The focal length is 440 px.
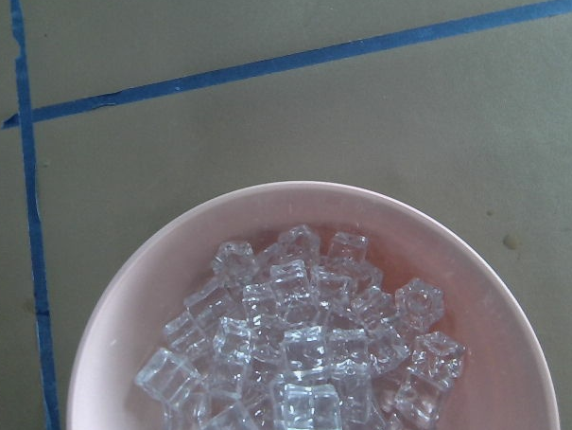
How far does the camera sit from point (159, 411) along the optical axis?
9.38 inches

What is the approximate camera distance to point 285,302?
23.9cm

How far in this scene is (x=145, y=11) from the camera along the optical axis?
312mm

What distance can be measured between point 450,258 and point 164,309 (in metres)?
0.15

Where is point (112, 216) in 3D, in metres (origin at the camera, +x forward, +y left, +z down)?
(0.304, 0.120, 0.001)

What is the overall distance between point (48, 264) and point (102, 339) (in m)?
0.14

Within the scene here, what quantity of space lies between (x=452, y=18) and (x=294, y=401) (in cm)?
25.5

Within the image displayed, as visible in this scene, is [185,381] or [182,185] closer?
[185,381]

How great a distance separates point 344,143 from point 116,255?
0.17 m

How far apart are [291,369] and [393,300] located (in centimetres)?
6.6

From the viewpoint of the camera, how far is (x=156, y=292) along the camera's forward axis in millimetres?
223

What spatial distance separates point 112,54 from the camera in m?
0.31

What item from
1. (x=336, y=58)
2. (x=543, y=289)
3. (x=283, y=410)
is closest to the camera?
(x=283, y=410)

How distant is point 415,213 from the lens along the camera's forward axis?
180 millimetres

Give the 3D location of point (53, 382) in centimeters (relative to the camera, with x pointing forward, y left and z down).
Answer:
(29.9, 15.9, 11.4)

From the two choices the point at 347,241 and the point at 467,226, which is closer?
the point at 347,241

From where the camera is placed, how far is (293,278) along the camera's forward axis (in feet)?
0.78

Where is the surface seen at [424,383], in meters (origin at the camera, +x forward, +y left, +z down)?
(0.234, -0.074, 0.090)

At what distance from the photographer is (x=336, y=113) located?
29.0 cm

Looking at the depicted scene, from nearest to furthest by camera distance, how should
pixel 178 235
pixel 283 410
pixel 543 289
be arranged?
1. pixel 178 235
2. pixel 283 410
3. pixel 543 289

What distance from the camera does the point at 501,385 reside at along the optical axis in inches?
8.08

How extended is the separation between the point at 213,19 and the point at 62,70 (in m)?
0.12

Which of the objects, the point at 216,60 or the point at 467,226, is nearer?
the point at 467,226
